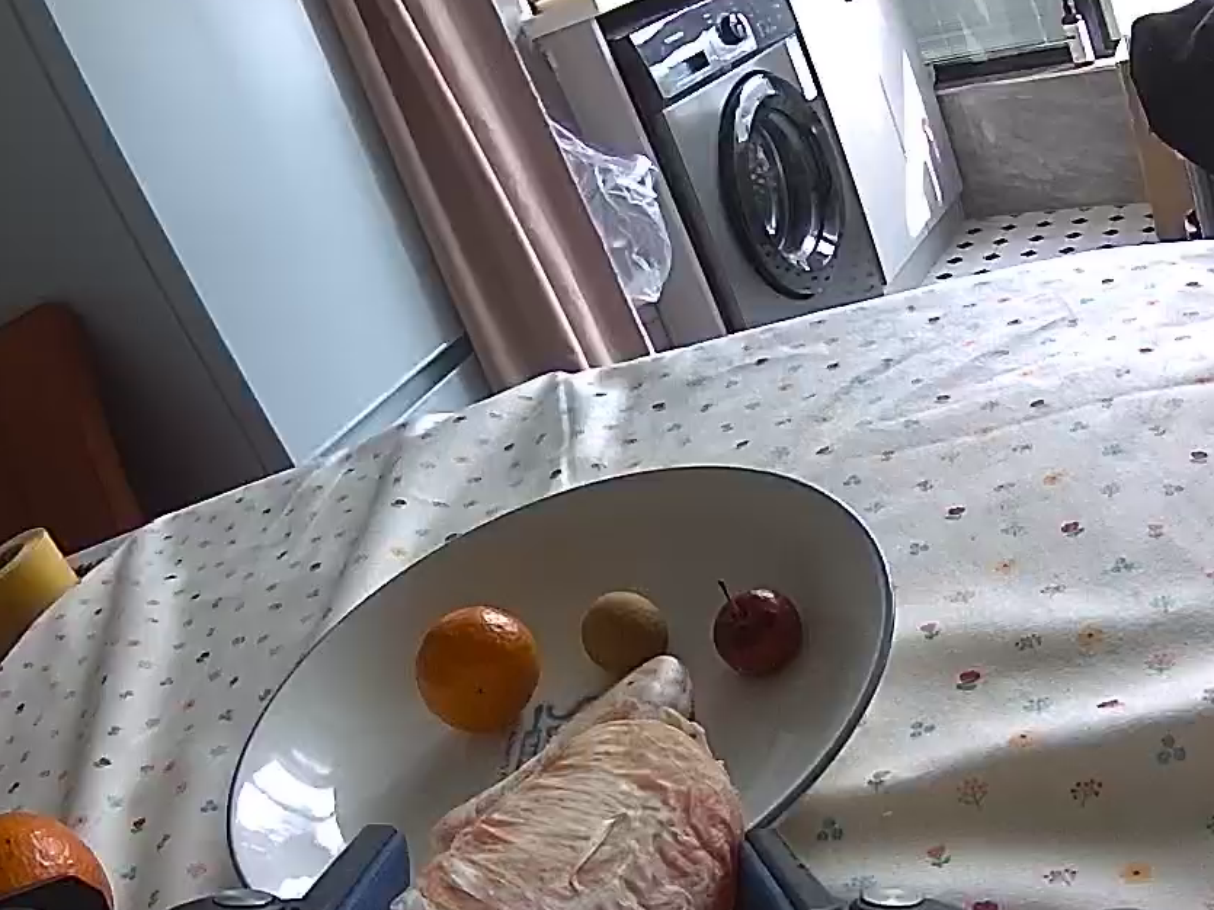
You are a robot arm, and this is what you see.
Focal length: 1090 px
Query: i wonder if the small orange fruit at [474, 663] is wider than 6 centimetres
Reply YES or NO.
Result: NO
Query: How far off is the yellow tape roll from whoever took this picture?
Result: roughly 61.8 centimetres
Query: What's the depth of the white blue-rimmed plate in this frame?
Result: roughly 34.8 centimetres
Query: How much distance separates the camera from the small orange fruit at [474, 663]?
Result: roughly 33.0 centimetres
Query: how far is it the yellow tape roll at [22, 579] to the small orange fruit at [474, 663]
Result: roughly 42.8 centimetres
